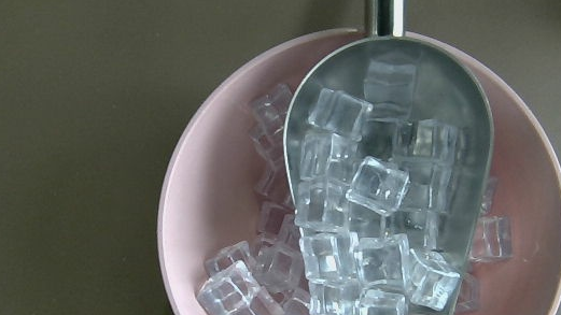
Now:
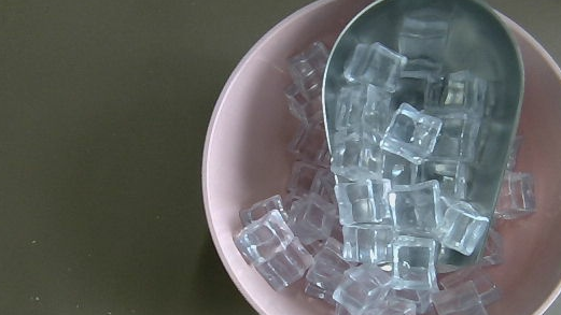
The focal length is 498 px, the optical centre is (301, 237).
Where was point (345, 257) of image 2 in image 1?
[311, 312]
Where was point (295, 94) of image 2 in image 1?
[260, 136]
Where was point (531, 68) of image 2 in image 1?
[501, 111]
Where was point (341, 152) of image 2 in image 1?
[306, 202]
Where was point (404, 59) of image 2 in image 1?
[369, 106]
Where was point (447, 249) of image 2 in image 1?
[417, 305]
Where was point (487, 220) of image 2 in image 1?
[457, 276]
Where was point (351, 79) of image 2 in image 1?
[316, 125]
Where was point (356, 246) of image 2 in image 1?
[323, 302]
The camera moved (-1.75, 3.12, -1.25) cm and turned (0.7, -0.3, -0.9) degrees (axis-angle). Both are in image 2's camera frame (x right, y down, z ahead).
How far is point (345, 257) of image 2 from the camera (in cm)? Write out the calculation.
Match in image 1: (311, 312)
Lens distortion: small
Corrected for the turn = (311, 312) rotated by (-0.7, 0.3, 0.9) degrees = (312, 318)
Parallax in y = 318 - 257 = 61 px
Pixels from centre = 318 - 237 = 81 px
Depth = (focal length × move down - pixels from centre × move ahead) / parallax = (498 × 3.12 - 81 × (-1.25)) / 61 = (1553.76 - (-101.25)) / 61 = 1655.01 / 61 = 27.1 cm
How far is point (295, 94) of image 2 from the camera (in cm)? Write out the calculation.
Match in image 1: (260, 136)
Lens distortion: small
Corrected for the turn = (260, 136) rotated by (-0.7, 0.3, 0.9) degrees = (264, 142)
Parallax in y = 142 - 94 = 48 px
Pixels from centre = 142 - 237 = -95 px
Depth = (focal length × move down - pixels from centre × move ahead) / parallax = (498 × 3.12 - (-95) × (-1.25)) / 48 = (1553.76 - 118.75) / 48 = 1435.01 / 48 = 29.9 cm
